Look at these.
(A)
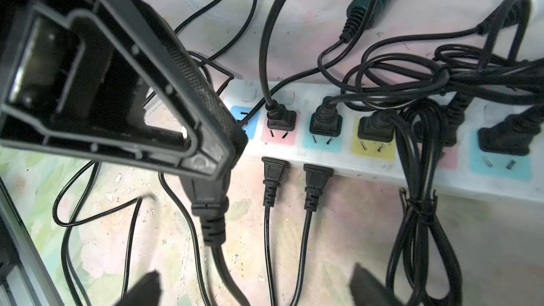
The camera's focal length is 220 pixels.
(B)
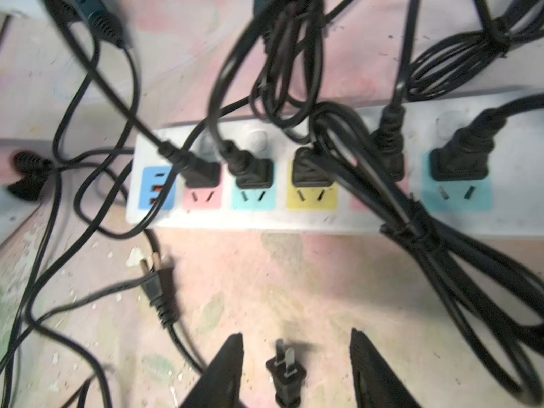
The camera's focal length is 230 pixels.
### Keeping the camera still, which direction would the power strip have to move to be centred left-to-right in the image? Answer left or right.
left

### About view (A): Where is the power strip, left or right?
right

